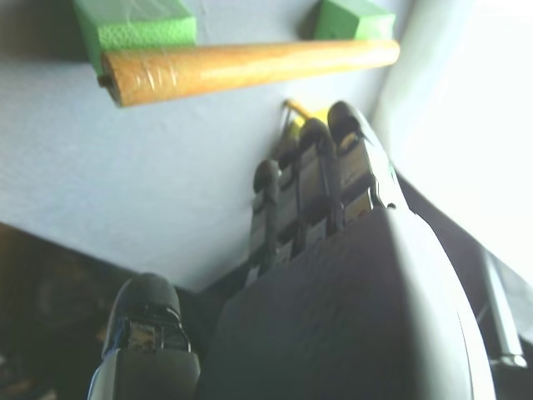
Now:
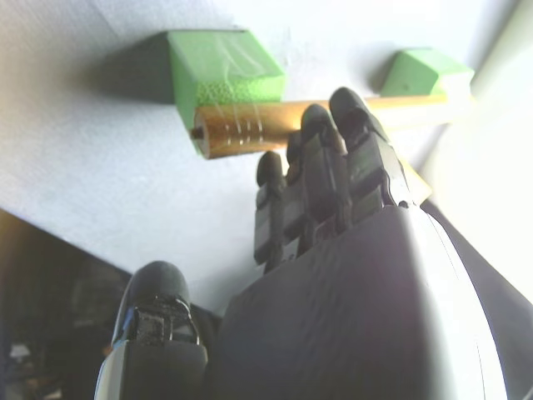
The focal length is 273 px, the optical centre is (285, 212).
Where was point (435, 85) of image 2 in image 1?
[358, 29]
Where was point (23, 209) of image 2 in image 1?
out of view
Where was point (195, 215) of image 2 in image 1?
[138, 183]
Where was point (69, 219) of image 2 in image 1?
out of view
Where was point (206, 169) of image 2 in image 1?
[140, 132]
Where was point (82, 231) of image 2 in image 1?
[17, 209]
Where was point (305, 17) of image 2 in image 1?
out of view
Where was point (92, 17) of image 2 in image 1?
out of view
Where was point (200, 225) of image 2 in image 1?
[146, 194]
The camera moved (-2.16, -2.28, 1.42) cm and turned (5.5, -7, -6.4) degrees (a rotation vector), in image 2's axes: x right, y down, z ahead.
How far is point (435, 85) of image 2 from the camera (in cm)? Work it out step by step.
Match in image 1: (358, 29)
Lens distortion: small
Corrected for the turn = (358, 29) rotated by (-5.5, 7, 6.4) degrees = (408, 68)
Shift in x = 408 − 435 = -27 px
Pixels from centre = 408 − 285 = 123 px
Depth = (focal length × move right − pixels from centre × move ahead) ÷ shift = (273 × (-2.16) − 123 × 1.42) ÷ (-27) = (-589.68 − 174.66) ÷ (-27) = -764.34 ÷ (-27) = 28.3 cm
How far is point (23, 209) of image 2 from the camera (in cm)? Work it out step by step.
Match in image 1: out of view, so can't triangulate
Depth ≈ 23.7 cm
